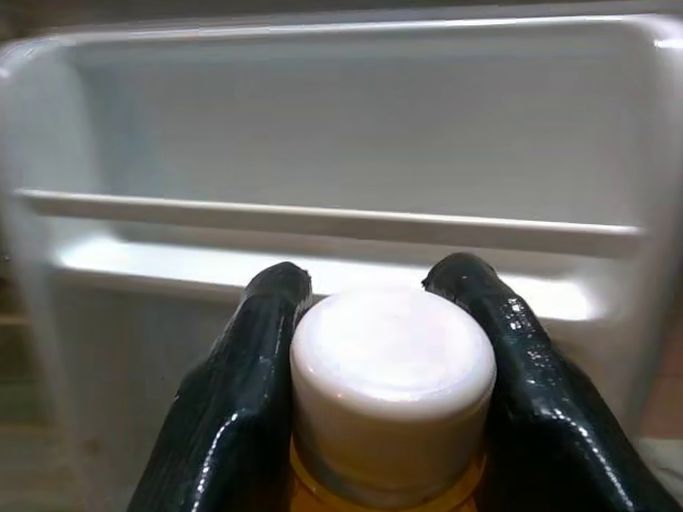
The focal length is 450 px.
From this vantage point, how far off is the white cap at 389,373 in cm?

Around 6.0 centimetres

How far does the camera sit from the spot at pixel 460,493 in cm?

Around 6.5 centimetres

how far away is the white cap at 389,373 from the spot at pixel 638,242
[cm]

Around 18.4 centimetres

